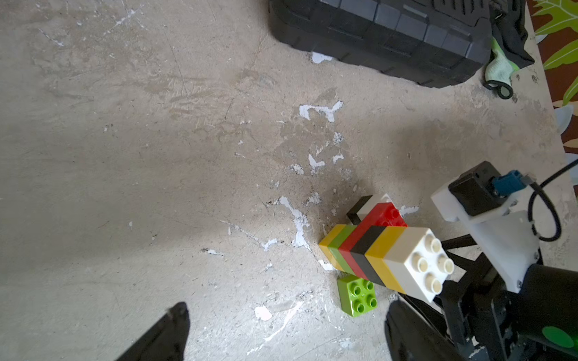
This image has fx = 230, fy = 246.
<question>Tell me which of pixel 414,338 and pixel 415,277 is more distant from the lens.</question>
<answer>Pixel 415,277.</answer>
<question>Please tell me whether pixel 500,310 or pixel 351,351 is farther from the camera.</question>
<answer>Pixel 351,351.</answer>
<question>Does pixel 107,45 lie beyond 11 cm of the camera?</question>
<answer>Yes.</answer>
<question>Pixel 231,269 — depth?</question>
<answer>21.5 cm.</answer>
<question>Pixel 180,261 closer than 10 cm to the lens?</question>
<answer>No.</answer>
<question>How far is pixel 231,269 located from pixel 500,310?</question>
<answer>22.4 cm.</answer>
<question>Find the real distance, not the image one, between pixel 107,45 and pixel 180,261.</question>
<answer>18.6 cm.</answer>
